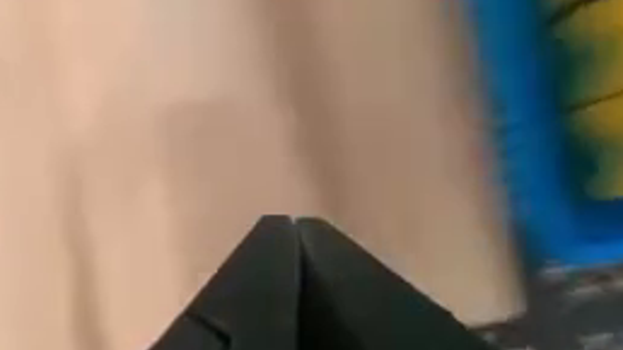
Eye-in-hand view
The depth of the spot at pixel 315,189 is 414 millimeters.
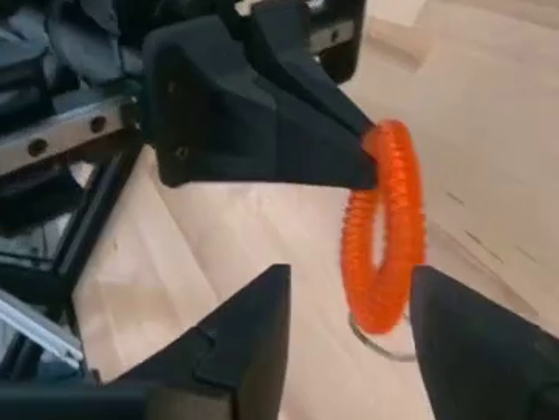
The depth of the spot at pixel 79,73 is 206 millimeters.
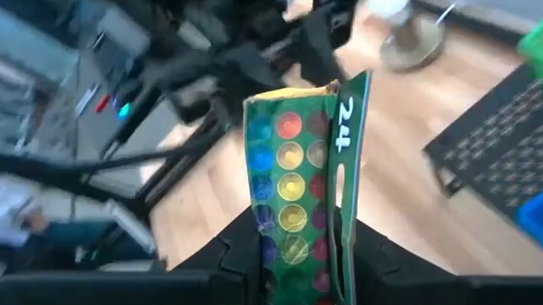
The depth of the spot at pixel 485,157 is 274 millimeters.
